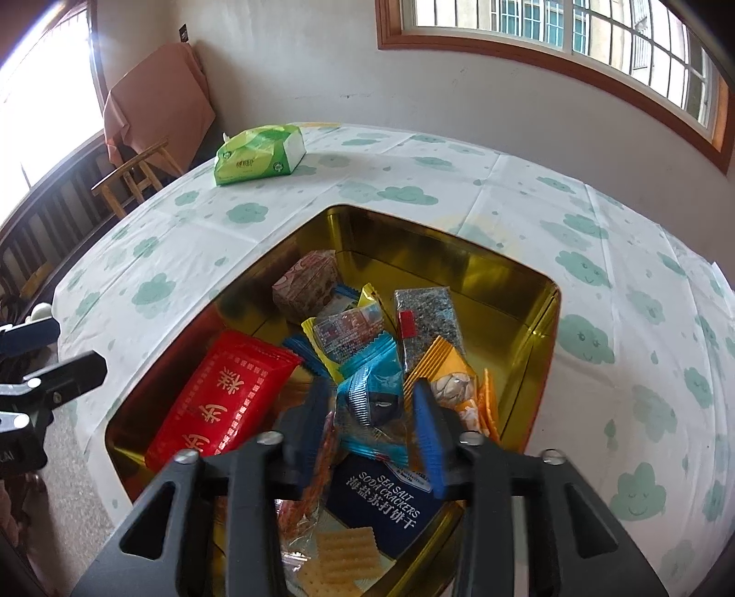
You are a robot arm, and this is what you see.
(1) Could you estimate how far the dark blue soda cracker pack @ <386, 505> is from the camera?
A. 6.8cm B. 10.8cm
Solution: B
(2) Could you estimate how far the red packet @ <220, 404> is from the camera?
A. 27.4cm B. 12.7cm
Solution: B
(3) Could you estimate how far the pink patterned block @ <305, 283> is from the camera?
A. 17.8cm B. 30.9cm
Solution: A
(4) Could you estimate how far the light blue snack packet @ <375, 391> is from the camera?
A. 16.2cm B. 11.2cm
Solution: B
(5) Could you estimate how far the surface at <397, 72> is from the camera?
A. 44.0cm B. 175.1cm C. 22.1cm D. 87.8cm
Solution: D
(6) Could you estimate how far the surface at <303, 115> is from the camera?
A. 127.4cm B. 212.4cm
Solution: A
